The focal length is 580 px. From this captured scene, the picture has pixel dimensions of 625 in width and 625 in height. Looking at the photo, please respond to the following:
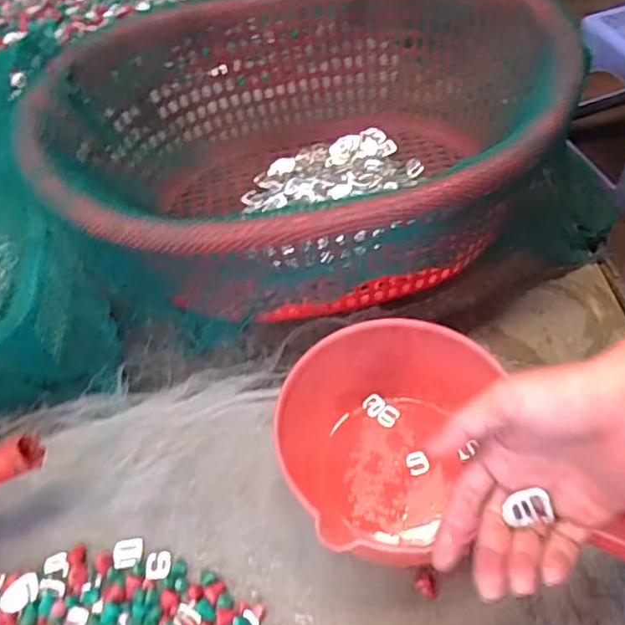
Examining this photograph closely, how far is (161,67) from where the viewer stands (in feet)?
2.233

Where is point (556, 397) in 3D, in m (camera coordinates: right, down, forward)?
(0.115, 0.040, 0.266)

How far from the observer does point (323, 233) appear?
1.500 ft

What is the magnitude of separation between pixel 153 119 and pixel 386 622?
1.967ft

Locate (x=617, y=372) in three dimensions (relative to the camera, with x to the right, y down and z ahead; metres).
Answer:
(0.141, 0.028, 0.258)

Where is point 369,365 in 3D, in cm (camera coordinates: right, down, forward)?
(5.4, 4.8, 54.0)

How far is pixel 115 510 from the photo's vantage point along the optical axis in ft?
1.760

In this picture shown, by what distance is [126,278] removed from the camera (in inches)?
21.88

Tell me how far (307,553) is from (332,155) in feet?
1.578

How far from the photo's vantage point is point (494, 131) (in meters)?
0.705

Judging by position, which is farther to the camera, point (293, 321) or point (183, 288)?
point (293, 321)

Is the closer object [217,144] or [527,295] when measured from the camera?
[527,295]

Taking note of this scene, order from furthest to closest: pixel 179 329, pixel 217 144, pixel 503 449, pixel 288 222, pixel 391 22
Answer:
pixel 217 144
pixel 391 22
pixel 179 329
pixel 288 222
pixel 503 449

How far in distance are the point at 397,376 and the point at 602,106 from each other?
73.2 centimetres

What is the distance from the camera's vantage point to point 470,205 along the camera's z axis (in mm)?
480

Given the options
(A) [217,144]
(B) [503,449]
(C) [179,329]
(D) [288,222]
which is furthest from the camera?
(A) [217,144]

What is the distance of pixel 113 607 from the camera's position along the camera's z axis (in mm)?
475

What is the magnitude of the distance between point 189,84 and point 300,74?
144mm

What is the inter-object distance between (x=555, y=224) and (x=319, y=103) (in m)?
0.367

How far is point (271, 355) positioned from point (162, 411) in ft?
0.378

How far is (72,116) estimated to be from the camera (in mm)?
579

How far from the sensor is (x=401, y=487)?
1.672 feet

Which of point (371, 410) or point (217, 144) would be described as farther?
point (217, 144)
